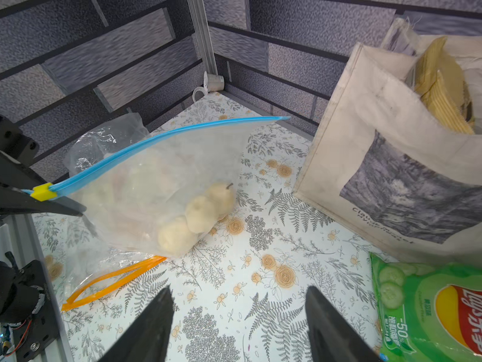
Q1. If you counted objects on each side of the photo's vertical midline, which side's count, left or right, would include the beige canvas tote bag at pixel [382, 150]?
A1. right

Q2. In standard image coordinates, is the x value of the green crisp packet at pixel [444, 313] greater than half the image width?
A2. yes

Q3. Which edge of the green crisp packet at pixel [444, 313], right or left as the camera sees it, should a person grab to hold it at the end farthest from the gripper?
A3. right

